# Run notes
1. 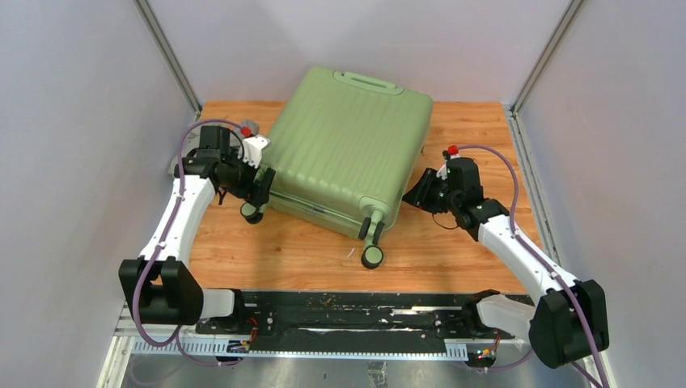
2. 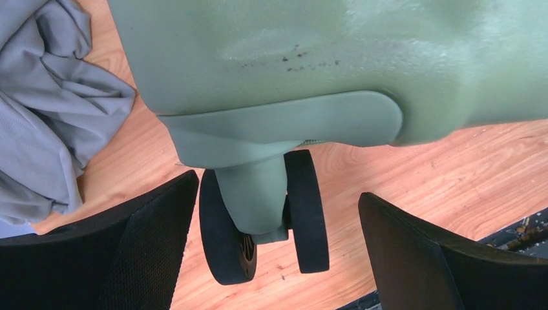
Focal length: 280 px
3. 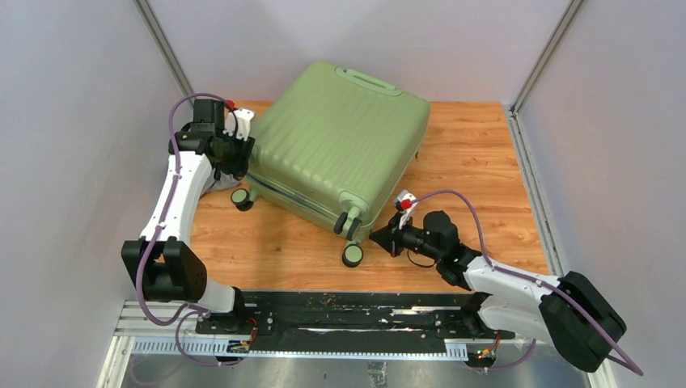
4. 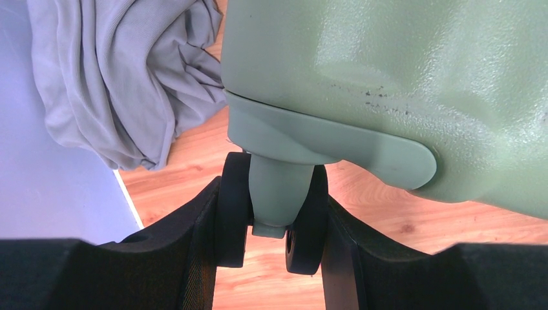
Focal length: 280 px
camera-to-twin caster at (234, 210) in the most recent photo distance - 10.8 cm
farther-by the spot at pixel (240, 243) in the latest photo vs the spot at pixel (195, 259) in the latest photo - 3.8 cm
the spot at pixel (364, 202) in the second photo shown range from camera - 14.1 cm
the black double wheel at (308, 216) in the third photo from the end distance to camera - 12.3 cm
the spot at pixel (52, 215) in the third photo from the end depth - 31.2 cm
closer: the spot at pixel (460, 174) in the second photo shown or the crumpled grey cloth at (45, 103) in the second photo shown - The crumpled grey cloth at (45, 103) in the second photo shown
